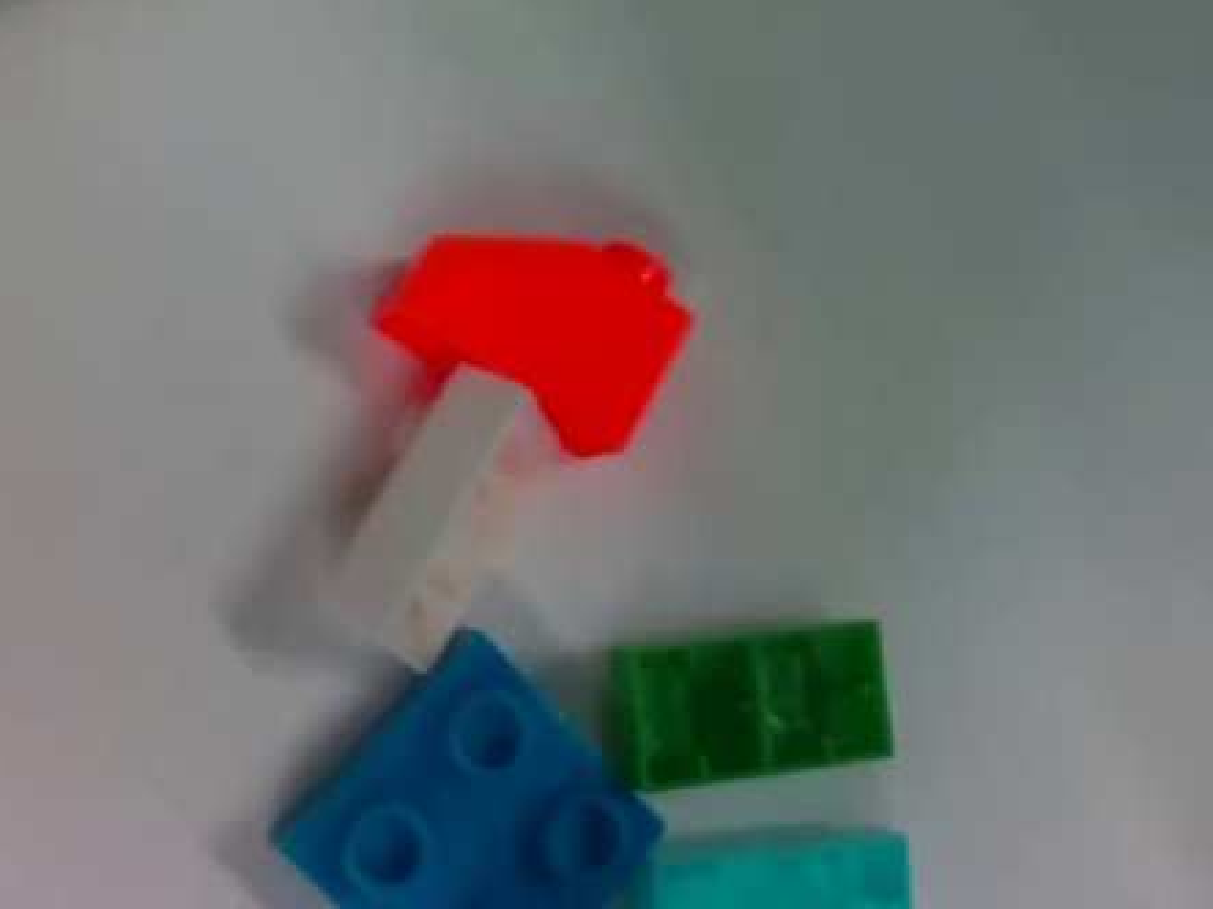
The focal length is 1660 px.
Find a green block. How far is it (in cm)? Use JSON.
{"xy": [781, 702], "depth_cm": 19.3}
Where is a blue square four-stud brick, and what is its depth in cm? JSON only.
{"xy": [472, 806], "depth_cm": 18.0}
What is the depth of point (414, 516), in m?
0.179
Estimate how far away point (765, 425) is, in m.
0.208
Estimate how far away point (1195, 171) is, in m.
0.232
